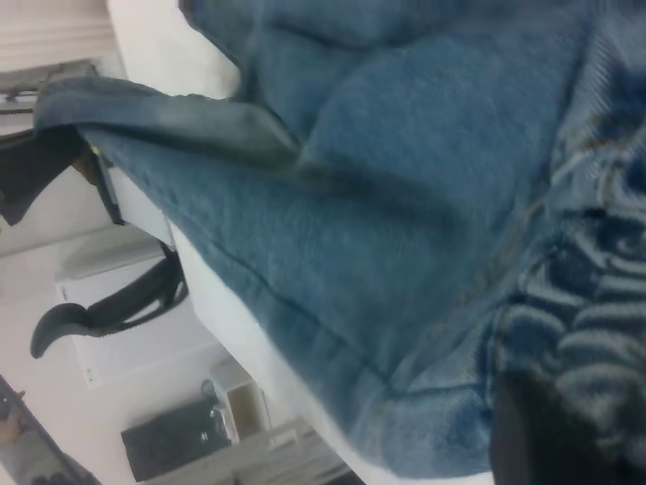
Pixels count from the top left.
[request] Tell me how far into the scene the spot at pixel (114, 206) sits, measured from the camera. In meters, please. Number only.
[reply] 2.598
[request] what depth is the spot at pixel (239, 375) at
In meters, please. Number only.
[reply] 3.366
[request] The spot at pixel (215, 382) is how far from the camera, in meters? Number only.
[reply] 3.372
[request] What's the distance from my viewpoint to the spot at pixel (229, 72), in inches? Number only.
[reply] 20.3
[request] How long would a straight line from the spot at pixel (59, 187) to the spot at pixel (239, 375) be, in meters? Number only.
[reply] 1.347
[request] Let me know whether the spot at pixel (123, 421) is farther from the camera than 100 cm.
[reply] Yes.
